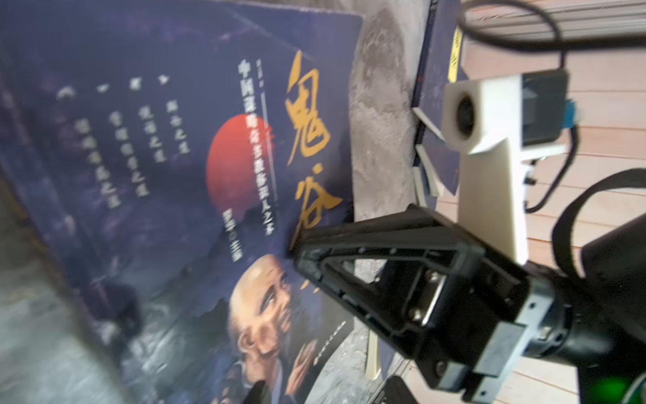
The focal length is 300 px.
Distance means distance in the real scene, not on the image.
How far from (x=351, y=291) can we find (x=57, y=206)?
0.380 feet

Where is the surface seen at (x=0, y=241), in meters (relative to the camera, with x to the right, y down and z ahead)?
(-0.075, 0.009, 0.071)

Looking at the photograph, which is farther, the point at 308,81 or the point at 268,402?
the point at 308,81

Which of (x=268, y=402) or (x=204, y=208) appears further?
(x=204, y=208)

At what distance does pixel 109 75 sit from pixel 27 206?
1.32 inches

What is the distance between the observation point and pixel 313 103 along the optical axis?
0.479 feet

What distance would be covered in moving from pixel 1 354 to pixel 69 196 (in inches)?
1.60

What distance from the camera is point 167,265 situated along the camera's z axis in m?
0.098

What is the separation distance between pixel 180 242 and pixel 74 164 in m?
0.036

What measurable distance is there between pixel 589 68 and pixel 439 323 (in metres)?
0.769

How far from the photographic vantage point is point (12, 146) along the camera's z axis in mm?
64

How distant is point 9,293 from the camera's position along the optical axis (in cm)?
7.4

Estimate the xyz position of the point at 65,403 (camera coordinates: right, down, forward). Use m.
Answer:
(-0.076, 0.056, 0.087)

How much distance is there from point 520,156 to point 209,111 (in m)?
0.124

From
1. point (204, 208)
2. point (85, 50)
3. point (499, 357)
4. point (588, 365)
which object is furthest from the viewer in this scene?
point (588, 365)

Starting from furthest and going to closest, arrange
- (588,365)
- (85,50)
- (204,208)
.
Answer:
(588,365) → (204,208) → (85,50)

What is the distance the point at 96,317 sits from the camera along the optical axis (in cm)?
8.5

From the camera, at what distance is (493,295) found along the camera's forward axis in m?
0.134

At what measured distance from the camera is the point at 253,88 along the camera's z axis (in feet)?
0.371

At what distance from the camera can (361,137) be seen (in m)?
0.246

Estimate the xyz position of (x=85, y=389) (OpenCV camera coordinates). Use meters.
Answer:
(-0.073, 0.054, 0.091)

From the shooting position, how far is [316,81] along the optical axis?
0.146 metres

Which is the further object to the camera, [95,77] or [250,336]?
[250,336]
